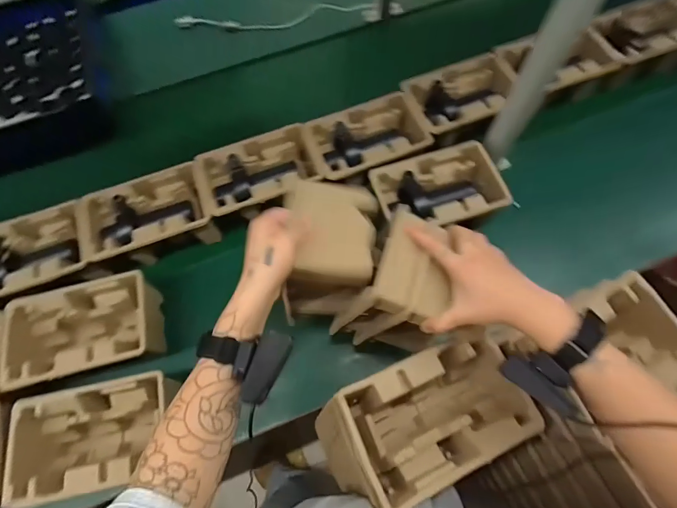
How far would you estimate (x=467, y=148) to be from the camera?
67.4 cm

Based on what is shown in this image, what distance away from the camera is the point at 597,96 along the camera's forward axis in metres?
0.900

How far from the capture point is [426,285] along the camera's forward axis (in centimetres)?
43.7

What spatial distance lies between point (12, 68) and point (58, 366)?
2.614 feet

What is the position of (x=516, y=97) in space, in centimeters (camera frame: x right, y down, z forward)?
(29.3, -25.7, 59.6)

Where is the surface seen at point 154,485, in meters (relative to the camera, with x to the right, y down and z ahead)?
(-0.152, 0.191, 0.300)

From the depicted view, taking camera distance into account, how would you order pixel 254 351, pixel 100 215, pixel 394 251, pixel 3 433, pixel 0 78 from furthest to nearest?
1. pixel 0 78
2. pixel 100 215
3. pixel 3 433
4. pixel 394 251
5. pixel 254 351

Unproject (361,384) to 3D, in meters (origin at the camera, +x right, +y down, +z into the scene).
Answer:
(0.027, 0.159, 0.442)

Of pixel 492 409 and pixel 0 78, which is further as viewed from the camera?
pixel 0 78

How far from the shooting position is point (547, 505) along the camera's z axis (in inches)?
21.20

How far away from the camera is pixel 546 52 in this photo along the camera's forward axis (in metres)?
0.511

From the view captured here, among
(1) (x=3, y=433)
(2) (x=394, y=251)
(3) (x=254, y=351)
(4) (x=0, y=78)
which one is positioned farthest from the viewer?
(4) (x=0, y=78)

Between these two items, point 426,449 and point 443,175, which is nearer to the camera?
point 426,449

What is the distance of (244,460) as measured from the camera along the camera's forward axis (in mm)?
1216

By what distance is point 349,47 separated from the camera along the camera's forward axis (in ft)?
3.365

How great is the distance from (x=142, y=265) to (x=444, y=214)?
592 millimetres

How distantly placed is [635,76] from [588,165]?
23.1cm

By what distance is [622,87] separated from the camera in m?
0.844

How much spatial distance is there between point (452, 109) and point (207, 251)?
60.3cm

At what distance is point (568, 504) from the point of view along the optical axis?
1.633 ft

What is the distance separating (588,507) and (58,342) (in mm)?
870

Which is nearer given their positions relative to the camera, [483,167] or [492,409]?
[492,409]

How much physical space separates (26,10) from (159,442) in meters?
1.260
